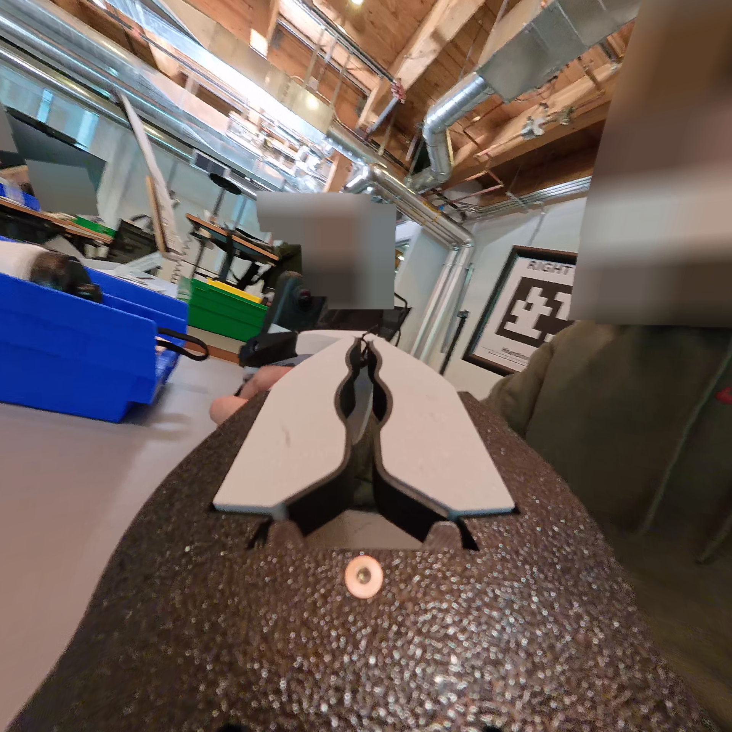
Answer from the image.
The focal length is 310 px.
Quick one: depth of the green bin at pixel x=225, y=313? Give it in inches. Format: JSON
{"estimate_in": 30.2}
Does pixel x=358, y=181 fall at a range of less than 99 inches from the camera? Format: JSON
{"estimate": false}
Is pixel x=197, y=347 nearer the camera than the grey table at pixel x=79, y=495, or is it the reverse? Format: JSON
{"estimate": "grey table at pixel x=79, y=495"}
From where this photo was taken, how far away is pixel x=401, y=124? Give it in inches. Format: JSON
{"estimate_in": 150.4}
For the log: distance between the grey table at pixel x=79, y=495 and the green bin at pixel x=225, y=313? Give it in inches. Format: JSON
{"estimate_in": 25.0}
Estimate how far from the lens pixel x=269, y=134 is. Give it in inches. Format: JSON
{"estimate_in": 189.5}
